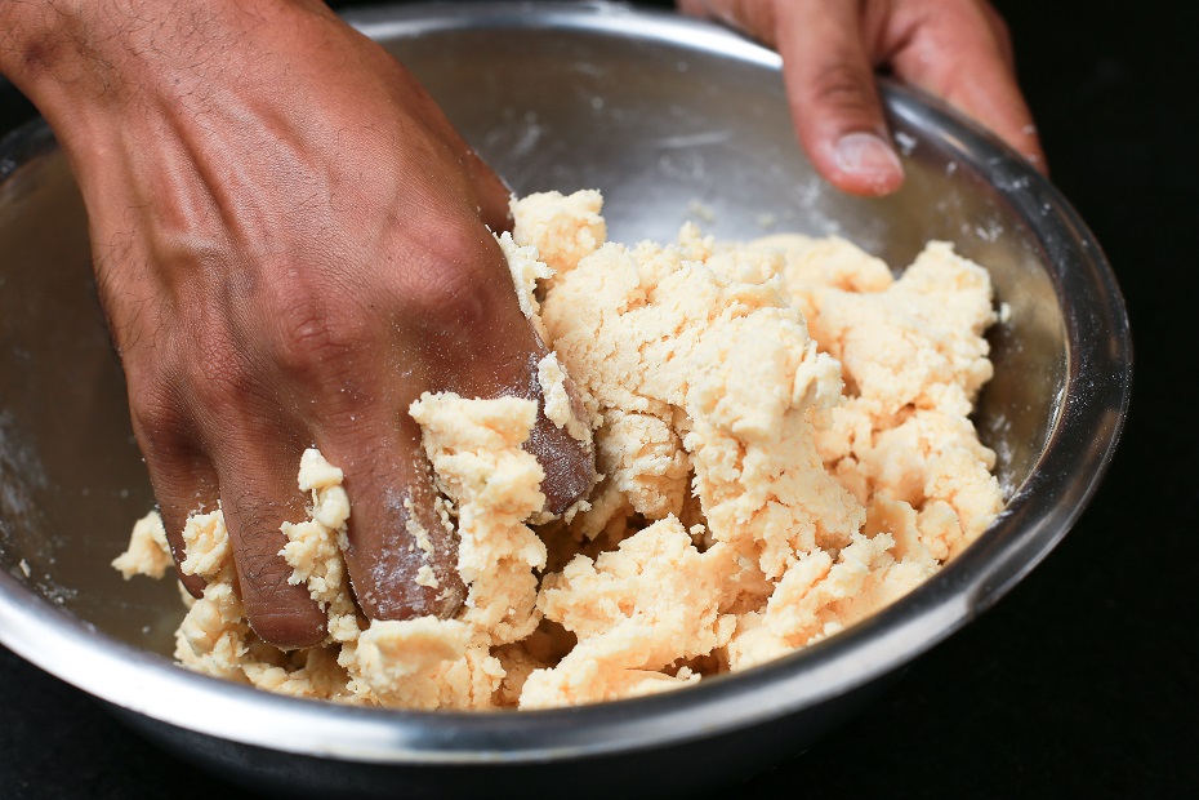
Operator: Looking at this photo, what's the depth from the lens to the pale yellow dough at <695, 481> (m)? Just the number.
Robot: 0.380
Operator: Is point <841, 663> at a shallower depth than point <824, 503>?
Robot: Yes
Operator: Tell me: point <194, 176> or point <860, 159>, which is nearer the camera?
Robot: point <194, 176>
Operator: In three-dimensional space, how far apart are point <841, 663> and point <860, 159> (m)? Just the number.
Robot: 0.198
